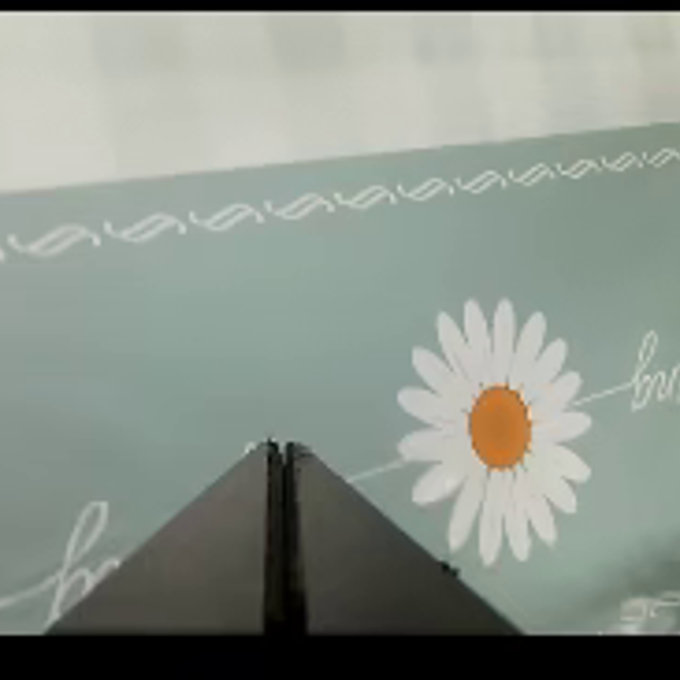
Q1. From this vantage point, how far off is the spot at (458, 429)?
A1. 16.0 inches.

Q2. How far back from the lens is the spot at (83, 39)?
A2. 12.6 inches.

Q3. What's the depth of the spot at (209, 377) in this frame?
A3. 13.4 inches.

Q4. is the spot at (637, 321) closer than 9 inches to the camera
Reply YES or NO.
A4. NO.

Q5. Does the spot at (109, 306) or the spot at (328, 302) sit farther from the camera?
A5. The spot at (328, 302).

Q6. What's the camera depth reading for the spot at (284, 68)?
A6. 14.5 inches.

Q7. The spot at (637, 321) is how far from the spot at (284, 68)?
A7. 9.3 inches.

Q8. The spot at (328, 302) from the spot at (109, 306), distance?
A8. 3.8 inches.

